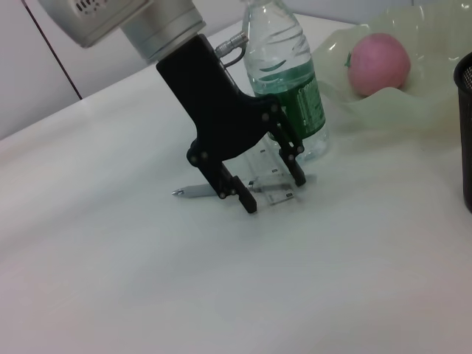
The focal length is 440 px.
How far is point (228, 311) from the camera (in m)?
0.329
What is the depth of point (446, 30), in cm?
50.5
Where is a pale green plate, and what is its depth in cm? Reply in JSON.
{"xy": [412, 43], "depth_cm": 52.7}
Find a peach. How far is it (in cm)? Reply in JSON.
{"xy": [378, 63], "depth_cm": 46.4}
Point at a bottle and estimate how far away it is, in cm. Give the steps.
Position in the image: (283, 77)
Edges: (252, 86), (313, 72)
Size in the image = √((313 − 252)² + (86 − 72)²) = 63 px
True size ≈ 5.7 cm
Depth = focal length × true size / size in the image = 440 × 5.7 / 63 = 39.8 cm
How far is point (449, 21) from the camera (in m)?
0.502
